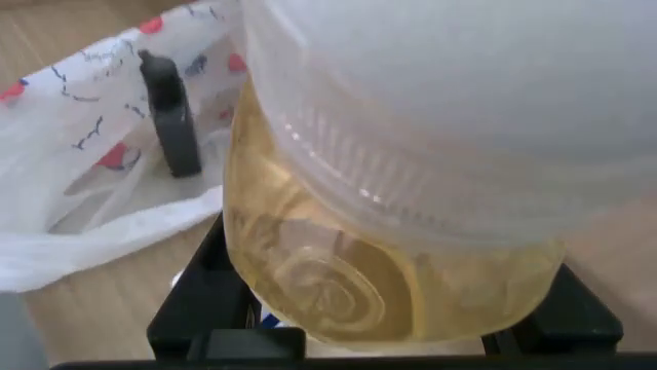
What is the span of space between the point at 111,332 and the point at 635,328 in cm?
49.4

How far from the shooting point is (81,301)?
0.932 feet

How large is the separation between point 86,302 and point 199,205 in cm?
12.3

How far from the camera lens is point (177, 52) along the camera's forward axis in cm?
36.3

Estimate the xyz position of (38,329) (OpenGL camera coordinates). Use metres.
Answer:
(-0.233, -0.118, -0.267)

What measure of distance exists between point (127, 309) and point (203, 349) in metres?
0.276

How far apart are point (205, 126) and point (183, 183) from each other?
93mm

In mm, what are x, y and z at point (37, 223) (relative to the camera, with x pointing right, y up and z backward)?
(-267, -37, -305)

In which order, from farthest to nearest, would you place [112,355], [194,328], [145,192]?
[145,192], [112,355], [194,328]

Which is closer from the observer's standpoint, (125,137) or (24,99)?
(24,99)

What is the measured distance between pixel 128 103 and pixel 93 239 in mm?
161

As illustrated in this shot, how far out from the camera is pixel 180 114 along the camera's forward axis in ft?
1.101

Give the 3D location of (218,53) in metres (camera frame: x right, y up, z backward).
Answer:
(-0.132, 0.155, -0.401)

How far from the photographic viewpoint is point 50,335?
0.872ft

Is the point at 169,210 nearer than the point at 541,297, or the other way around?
the point at 541,297

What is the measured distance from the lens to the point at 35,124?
288 millimetres

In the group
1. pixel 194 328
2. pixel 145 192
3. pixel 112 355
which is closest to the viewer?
pixel 194 328

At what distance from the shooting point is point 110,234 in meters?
0.273

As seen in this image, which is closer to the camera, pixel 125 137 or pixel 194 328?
pixel 194 328

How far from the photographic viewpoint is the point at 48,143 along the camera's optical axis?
0.306 meters

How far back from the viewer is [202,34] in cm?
37.0

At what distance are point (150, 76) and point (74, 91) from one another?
68 mm

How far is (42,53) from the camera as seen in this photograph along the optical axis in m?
0.462
